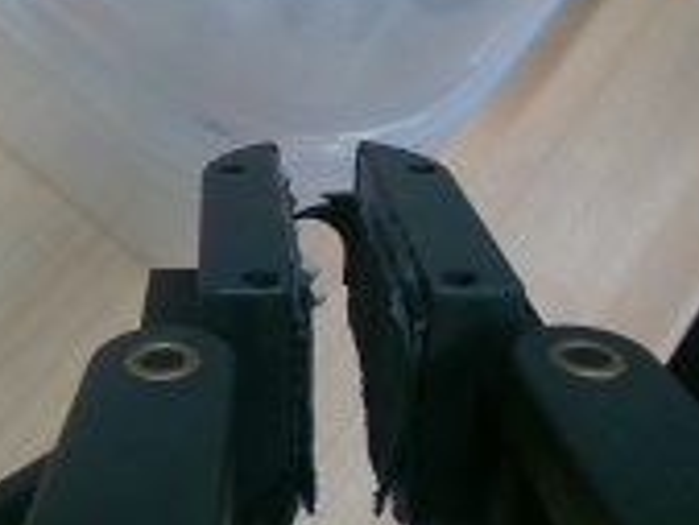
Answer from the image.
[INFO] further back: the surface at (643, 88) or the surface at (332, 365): the surface at (643, 88)
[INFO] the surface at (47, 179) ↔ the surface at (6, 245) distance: 19 millimetres
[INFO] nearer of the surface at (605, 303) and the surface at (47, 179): the surface at (47, 179)
